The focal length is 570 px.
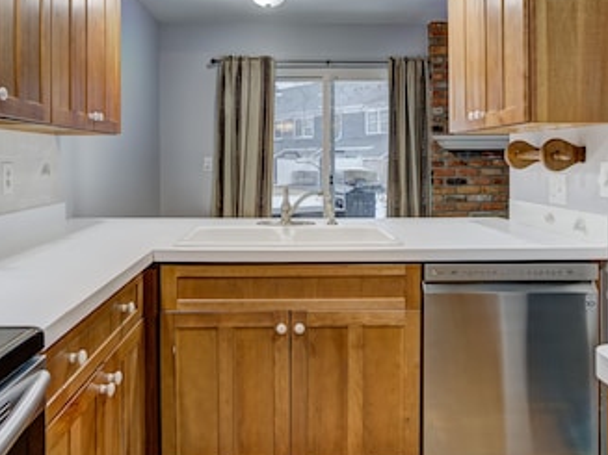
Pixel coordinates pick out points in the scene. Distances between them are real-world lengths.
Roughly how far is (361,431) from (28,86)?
1.61 metres

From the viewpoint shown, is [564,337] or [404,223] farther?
[404,223]

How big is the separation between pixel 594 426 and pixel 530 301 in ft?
1.66

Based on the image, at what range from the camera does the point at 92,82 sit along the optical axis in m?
2.16

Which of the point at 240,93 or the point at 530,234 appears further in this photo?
the point at 240,93

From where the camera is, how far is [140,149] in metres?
4.08

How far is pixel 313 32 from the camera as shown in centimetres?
471

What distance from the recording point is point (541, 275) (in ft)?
6.74

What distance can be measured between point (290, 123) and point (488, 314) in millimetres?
3154

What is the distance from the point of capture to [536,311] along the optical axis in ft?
6.81

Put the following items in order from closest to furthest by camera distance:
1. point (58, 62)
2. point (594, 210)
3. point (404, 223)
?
1. point (58, 62)
2. point (594, 210)
3. point (404, 223)

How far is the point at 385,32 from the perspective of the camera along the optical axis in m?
4.71

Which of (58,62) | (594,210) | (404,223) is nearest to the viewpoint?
(58,62)

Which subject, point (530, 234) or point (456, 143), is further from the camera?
point (456, 143)

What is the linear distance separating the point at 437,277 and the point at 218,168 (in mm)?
2989

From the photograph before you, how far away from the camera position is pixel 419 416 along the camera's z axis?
2.14m

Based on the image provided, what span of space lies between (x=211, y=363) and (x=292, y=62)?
3.22m

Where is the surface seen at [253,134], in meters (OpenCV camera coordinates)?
(-0.42, -0.79, 4.69)

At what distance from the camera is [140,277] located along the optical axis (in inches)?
76.5

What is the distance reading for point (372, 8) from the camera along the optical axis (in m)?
4.16

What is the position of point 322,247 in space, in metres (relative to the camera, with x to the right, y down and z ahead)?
(0.06, 0.07, 2.07)

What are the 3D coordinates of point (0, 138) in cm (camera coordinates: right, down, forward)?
(-108, -32, 197)

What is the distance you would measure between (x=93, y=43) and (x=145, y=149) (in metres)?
2.13
